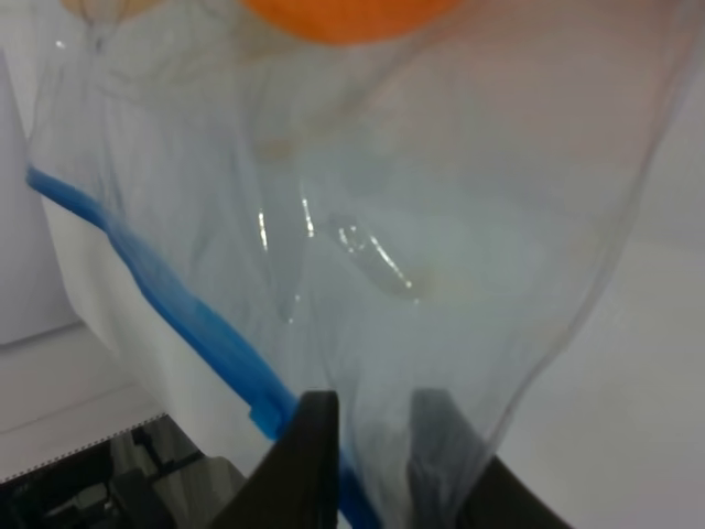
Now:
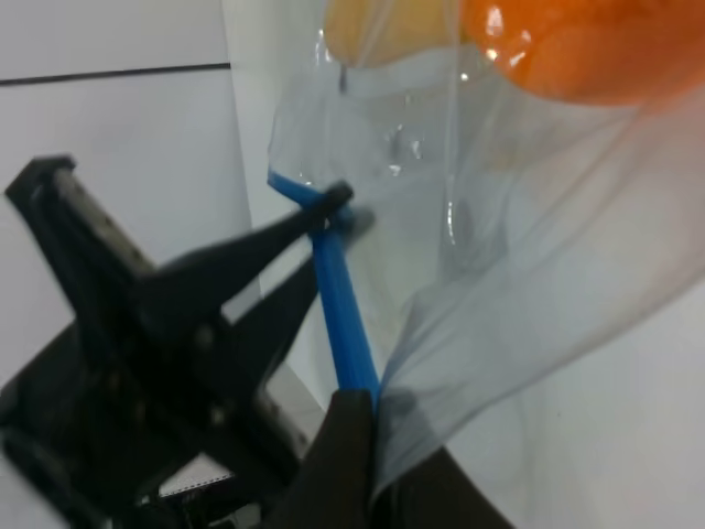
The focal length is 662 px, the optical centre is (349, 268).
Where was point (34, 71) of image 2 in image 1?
out of view
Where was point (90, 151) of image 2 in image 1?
out of view
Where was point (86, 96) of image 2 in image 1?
out of view
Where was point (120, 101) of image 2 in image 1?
out of view
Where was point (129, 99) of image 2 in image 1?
out of view
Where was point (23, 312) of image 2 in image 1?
out of view
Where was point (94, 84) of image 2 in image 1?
out of view
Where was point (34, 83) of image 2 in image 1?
out of view
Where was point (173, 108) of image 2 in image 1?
out of view
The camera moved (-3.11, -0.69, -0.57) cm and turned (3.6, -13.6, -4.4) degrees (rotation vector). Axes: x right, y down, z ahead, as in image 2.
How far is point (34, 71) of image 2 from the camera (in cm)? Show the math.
In image 1: out of view, so can't triangulate
Depth by eye ≈ 66.8 cm
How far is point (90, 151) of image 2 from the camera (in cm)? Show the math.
In image 1: out of view, so can't triangulate
Depth by eye ≈ 71.0 cm
